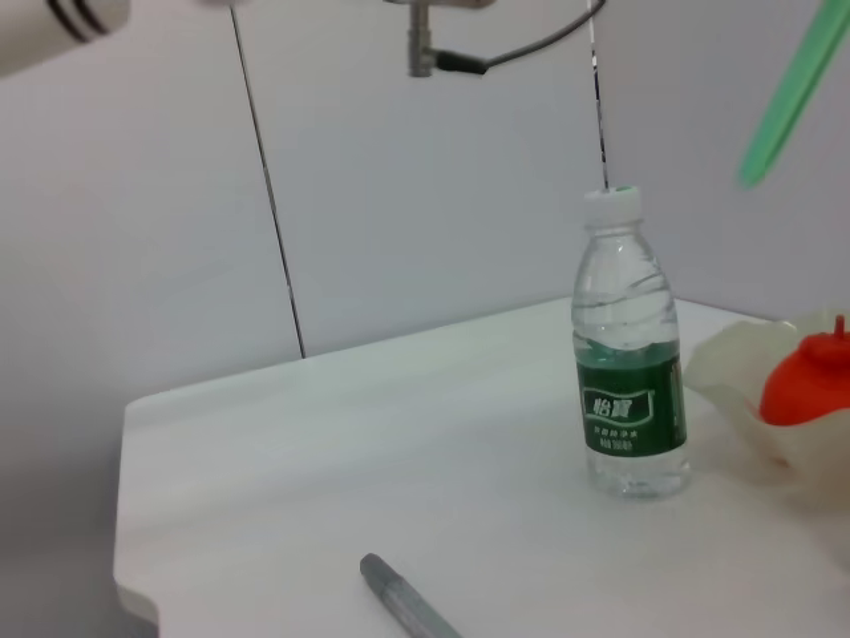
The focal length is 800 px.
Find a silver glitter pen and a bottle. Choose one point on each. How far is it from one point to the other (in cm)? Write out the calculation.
Silver glitter pen: pixel (408, 608), depth: about 37.9 cm
Bottle: pixel (624, 306), depth: about 44.4 cm
Offset across the image: about 18.5 cm
Depth offset = 44.4 - 37.9 = 6.5 cm
Distance = sqrt(offset across the image^2 + depth offset^2) = sqrt(18.5^2 + 6.5^2) = 19.6 cm
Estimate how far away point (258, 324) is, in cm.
90.1
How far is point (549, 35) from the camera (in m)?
0.950
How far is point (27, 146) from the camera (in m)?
0.798
